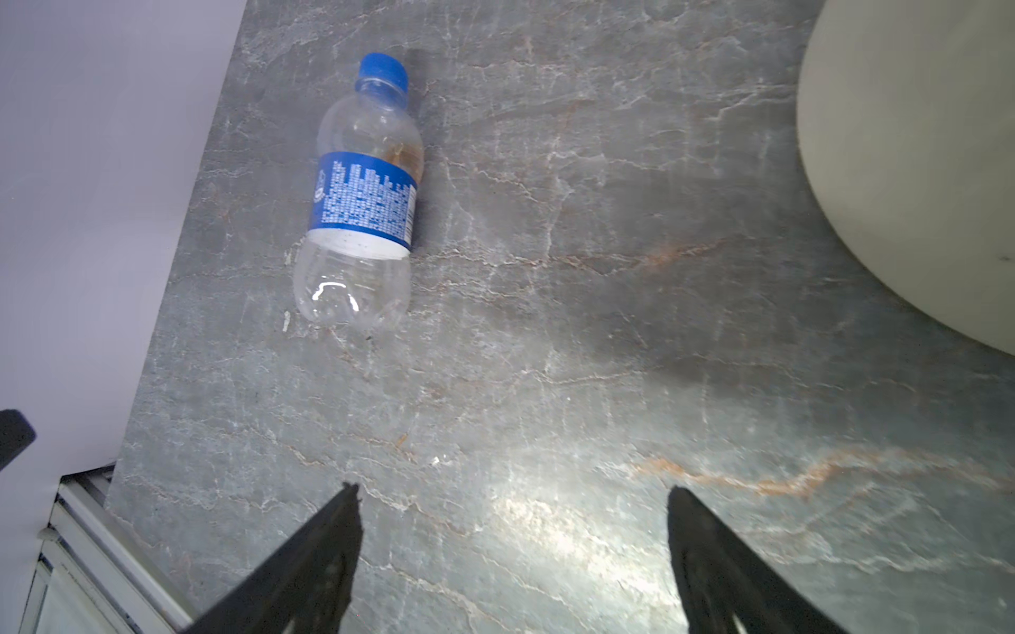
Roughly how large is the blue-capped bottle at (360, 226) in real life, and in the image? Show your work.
True span ≈ 15.7 cm
Opposite edges: (345, 323), (389, 56)
Span in the image = √((389 - 345)² + (323 - 56)²) = 271 px
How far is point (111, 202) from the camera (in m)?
0.313
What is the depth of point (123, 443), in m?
0.339
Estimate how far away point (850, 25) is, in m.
0.164
